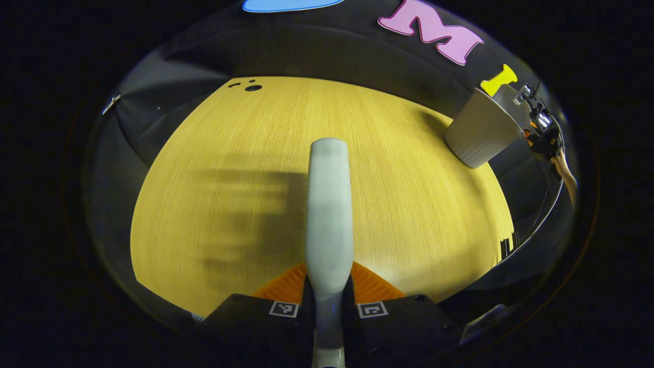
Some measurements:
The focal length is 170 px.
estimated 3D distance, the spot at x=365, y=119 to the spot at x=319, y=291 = 35.8 cm
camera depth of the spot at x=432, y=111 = 48.4 cm
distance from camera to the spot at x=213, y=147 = 22.2 cm
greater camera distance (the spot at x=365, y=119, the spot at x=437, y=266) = the spot at x=365, y=119
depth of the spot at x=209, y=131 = 23.9 cm
